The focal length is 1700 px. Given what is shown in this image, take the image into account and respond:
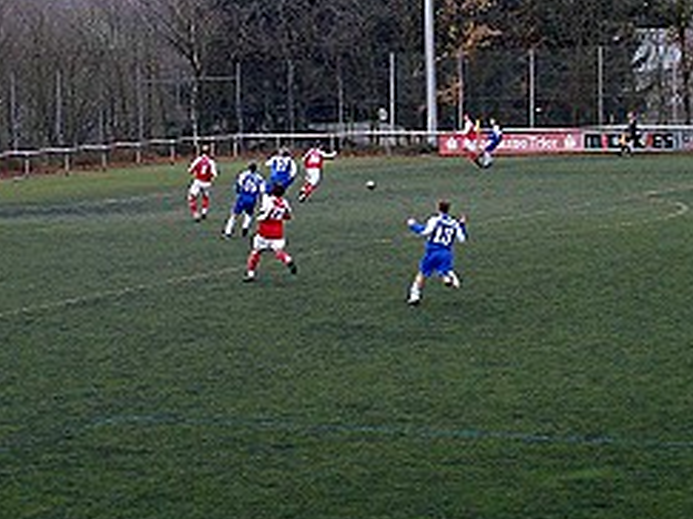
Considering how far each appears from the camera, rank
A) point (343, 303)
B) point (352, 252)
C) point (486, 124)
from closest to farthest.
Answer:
point (343, 303)
point (352, 252)
point (486, 124)

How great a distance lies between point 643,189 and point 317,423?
95.6ft

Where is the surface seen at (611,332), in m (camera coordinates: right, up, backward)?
(3.08, -0.83, -20.06)

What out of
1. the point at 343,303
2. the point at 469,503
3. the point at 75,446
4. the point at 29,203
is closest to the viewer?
the point at 469,503

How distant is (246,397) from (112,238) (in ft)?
59.8

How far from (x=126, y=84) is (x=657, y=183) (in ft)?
106

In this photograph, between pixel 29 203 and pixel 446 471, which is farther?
pixel 29 203

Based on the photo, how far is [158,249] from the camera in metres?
31.8

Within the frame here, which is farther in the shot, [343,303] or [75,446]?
[343,303]

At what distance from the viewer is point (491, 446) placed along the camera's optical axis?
14.2m

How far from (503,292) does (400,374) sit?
650cm

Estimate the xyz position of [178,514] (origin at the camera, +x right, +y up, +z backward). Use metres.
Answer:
(-1.20, -1.81, -12.24)

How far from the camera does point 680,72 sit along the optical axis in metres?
75.9

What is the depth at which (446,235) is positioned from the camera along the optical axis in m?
22.6

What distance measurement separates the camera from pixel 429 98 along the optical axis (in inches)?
2517

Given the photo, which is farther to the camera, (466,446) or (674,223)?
(674,223)

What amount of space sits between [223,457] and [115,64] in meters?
59.4

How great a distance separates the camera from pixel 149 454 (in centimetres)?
1429

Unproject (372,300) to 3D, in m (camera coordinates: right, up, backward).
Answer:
(0.35, -0.56, -23.56)

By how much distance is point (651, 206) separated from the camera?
124 ft

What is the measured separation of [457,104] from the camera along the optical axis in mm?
74052

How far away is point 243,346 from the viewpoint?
1987 centimetres

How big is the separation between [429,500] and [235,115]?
6265 centimetres
